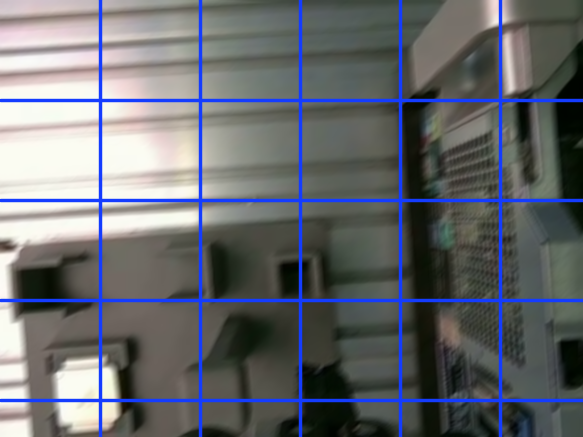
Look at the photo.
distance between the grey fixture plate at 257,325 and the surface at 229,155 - 12 centimeters
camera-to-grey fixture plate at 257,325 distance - 37 centimeters
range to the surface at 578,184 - 36 centimeters
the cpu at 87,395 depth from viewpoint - 35 centimeters
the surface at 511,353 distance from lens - 24 centimeters
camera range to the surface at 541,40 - 21 centimeters
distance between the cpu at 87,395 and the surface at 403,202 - 26 centimeters
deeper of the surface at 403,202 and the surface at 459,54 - The surface at 403,202
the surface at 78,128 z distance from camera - 37 centimeters
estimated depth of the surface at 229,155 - 37 centimeters
